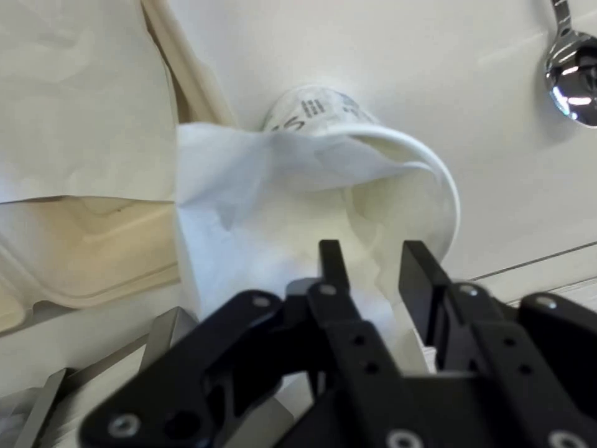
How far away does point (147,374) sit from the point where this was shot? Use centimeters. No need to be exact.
9 centimeters
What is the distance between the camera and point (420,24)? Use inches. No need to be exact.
10 inches
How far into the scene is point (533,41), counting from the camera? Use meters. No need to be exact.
0.25 meters
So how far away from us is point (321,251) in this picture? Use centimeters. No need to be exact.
16 centimeters
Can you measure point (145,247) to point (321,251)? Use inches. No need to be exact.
6 inches
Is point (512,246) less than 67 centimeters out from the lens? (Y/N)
Y
